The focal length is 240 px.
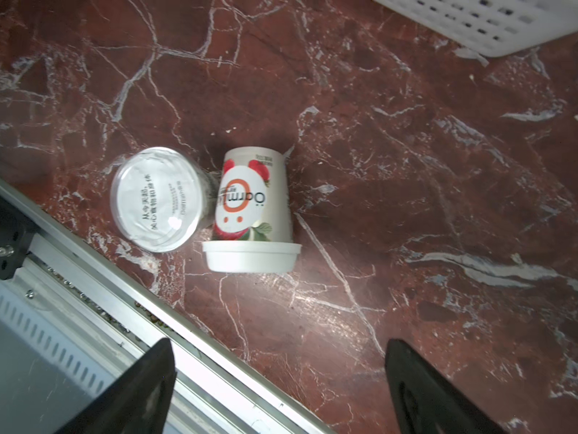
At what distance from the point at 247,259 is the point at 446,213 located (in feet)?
0.522

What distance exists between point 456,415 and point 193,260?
8.60 inches

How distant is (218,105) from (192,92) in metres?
0.030

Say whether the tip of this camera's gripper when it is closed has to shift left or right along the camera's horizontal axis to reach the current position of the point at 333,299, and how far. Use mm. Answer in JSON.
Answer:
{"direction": "right", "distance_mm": 42}

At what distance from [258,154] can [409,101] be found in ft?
0.426

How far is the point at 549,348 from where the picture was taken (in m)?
0.194

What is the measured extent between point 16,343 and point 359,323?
0.382 metres

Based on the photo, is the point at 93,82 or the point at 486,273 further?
the point at 93,82

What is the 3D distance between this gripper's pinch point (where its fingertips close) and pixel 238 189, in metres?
0.097

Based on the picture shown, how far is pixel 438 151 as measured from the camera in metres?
0.197

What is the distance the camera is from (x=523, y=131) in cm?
18.8

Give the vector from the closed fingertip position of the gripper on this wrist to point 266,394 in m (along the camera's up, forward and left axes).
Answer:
(-0.106, 0.134, 0.018)

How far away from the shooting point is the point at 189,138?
228 millimetres

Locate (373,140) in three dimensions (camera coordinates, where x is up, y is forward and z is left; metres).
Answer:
(0.059, 0.204, -0.069)

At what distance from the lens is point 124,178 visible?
0.575ft

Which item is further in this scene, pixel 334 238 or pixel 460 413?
pixel 334 238

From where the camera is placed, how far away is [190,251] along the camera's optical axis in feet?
0.768

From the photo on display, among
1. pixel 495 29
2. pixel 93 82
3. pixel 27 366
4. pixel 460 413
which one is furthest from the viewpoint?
pixel 27 366

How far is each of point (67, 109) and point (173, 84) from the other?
127 millimetres

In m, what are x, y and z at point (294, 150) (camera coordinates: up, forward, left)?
(0.055, 0.214, -0.004)

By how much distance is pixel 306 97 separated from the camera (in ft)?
0.688

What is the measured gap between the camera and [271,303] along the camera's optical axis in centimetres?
22.5

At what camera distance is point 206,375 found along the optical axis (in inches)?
9.34

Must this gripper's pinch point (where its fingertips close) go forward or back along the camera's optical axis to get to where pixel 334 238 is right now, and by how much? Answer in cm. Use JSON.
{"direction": "forward", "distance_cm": 11.7}

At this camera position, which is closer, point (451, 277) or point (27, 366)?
point (451, 277)

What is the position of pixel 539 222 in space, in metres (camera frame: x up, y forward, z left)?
(-0.004, 0.190, -0.185)

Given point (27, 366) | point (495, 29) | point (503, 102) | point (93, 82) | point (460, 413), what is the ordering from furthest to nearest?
1. point (27, 366)
2. point (93, 82)
3. point (503, 102)
4. point (495, 29)
5. point (460, 413)
